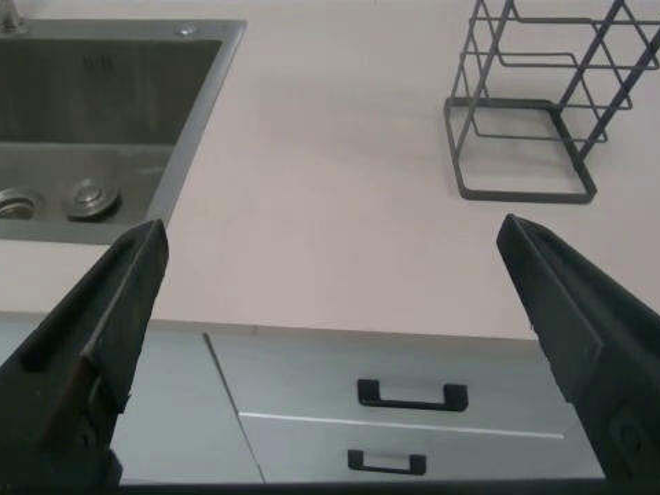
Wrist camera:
Q: Which one is closer up, the spot at pixel (x=43, y=233) or the spot at pixel (x=17, y=396)?
A: Pretty sure it's the spot at pixel (x=17, y=396).
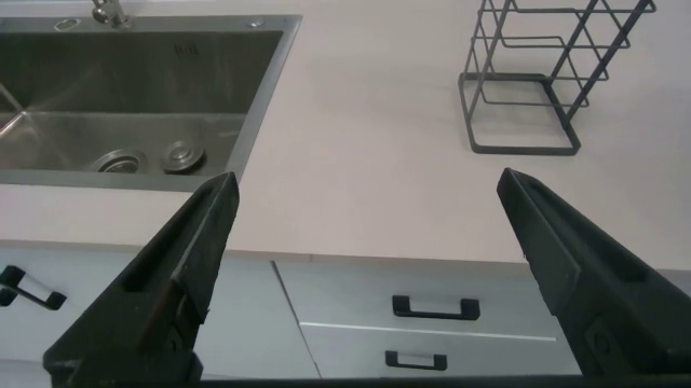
Q: Which one is closer up, the spot at pixel (x=339, y=342) or the spot at pixel (x=500, y=279)?
A: Pretty sure it's the spot at pixel (x=500, y=279).
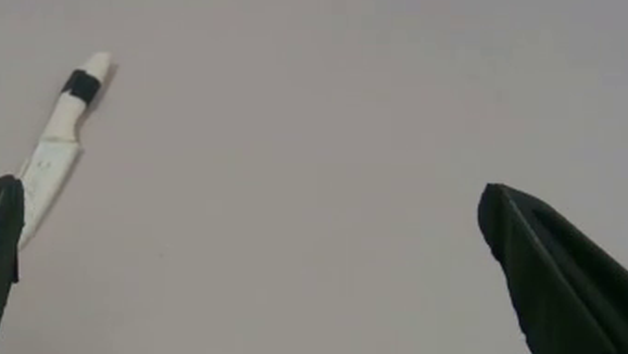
Q: Which one is closer up, the spot at pixel (x=465, y=351) or the spot at pixel (x=360, y=143)?
A: Pretty sure it's the spot at pixel (x=465, y=351).
